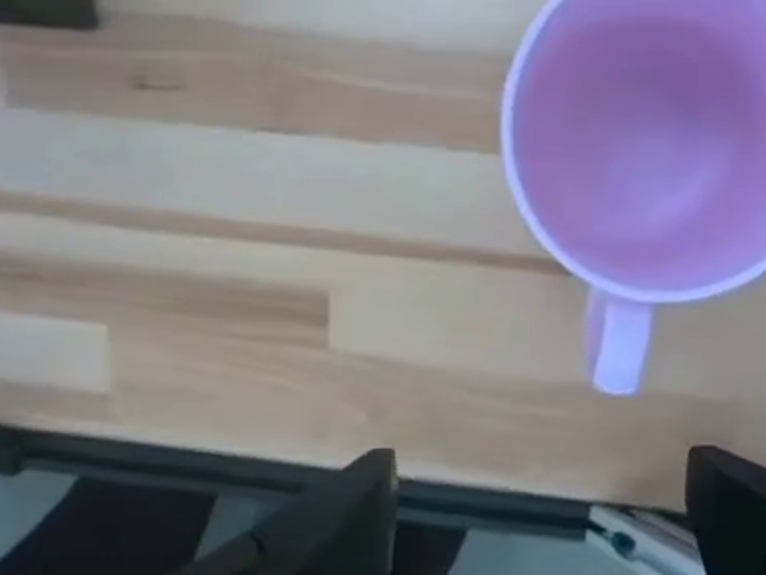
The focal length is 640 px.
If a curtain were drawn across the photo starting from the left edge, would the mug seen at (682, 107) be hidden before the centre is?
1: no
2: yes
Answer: 1: no
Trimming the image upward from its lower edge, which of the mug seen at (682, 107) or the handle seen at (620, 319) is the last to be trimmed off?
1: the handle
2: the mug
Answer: 2: the mug
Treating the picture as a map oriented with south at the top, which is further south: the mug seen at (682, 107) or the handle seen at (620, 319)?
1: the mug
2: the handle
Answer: 1: the mug
